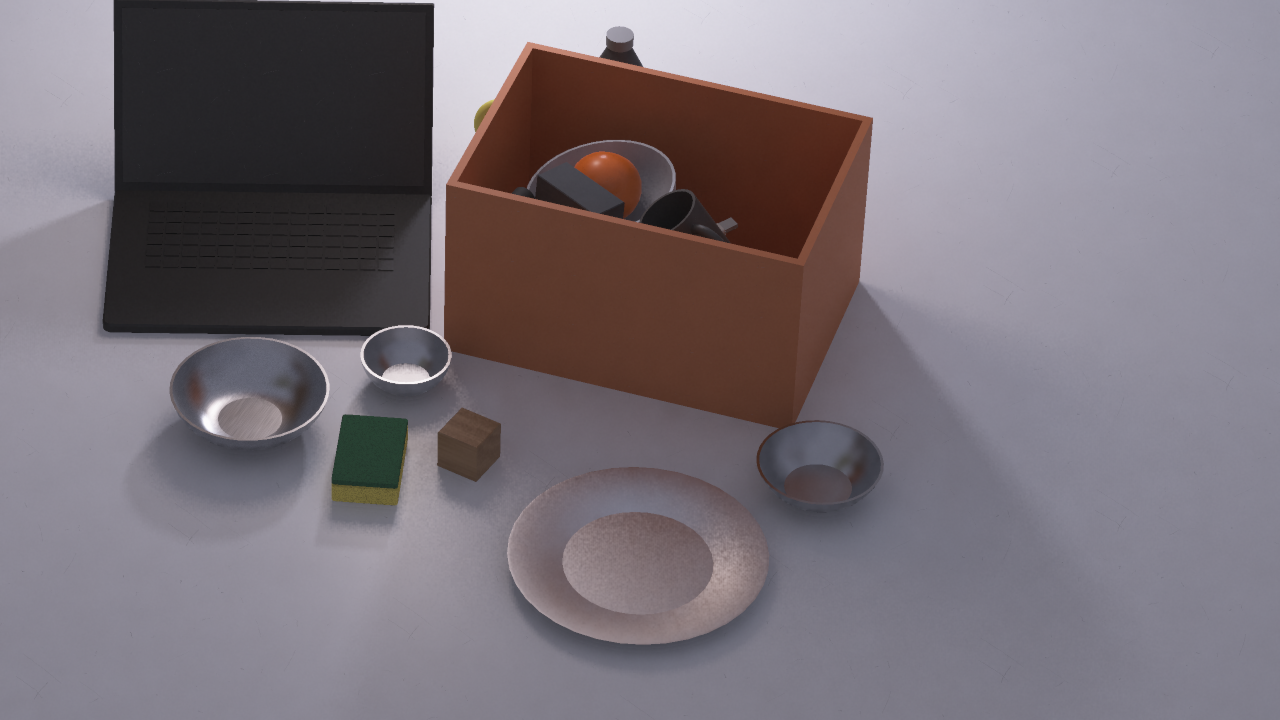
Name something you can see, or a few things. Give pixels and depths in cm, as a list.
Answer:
- plate [638, 555]: 493.8 cm
- bowl [819, 465]: 505.2 cm

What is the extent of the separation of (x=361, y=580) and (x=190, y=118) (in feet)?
2.201

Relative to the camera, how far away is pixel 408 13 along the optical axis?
5.300 m

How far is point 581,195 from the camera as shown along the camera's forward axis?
5.082 metres

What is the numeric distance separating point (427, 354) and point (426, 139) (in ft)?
0.987

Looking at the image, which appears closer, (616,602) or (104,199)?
(616,602)

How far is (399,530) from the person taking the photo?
4959 millimetres

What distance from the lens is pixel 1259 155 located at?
548.2 centimetres

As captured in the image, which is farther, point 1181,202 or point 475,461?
point 1181,202

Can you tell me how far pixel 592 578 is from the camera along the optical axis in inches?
193.30

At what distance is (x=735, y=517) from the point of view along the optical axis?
4.973 metres

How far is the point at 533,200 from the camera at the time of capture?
502.0cm

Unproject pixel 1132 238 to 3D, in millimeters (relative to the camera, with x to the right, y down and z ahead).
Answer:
(534, -132, 5361)

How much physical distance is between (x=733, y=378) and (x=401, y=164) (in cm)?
50.0

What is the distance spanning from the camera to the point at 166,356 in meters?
5.152

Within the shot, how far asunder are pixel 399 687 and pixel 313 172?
0.771 metres

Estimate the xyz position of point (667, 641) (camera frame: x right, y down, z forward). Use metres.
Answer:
(0.027, 0.275, 4.828)

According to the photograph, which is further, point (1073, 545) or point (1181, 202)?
point (1181, 202)
